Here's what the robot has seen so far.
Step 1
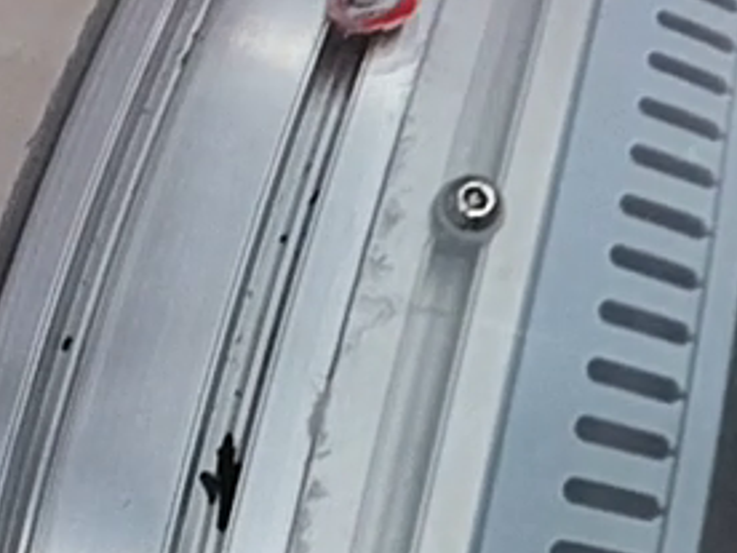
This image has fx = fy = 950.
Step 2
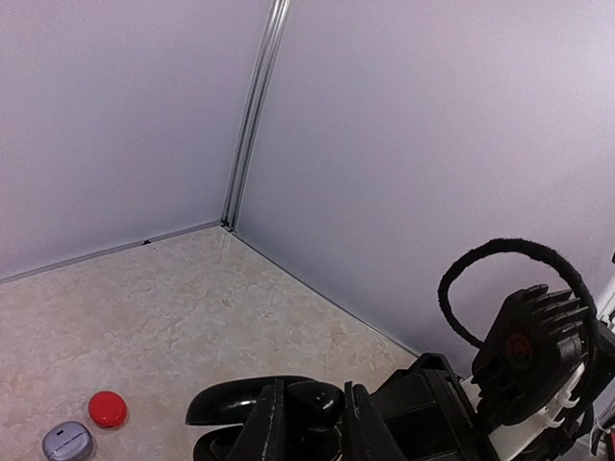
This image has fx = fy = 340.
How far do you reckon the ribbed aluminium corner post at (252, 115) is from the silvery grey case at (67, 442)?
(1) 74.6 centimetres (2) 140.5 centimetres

(1)

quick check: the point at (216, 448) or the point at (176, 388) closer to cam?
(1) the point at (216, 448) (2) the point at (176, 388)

(1)

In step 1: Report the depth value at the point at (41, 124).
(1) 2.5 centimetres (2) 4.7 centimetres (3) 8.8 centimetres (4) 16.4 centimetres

(4)

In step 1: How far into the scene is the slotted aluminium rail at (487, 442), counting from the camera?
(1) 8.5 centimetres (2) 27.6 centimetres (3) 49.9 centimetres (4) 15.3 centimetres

(4)

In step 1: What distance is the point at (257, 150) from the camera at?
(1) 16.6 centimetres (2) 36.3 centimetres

(1)

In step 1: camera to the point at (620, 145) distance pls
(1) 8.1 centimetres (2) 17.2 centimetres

(2)

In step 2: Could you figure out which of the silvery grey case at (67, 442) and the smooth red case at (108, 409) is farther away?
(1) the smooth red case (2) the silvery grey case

(1)

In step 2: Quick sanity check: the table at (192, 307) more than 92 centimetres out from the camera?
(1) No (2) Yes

(1)

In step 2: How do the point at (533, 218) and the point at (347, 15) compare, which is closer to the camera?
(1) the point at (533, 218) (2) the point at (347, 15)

(1)

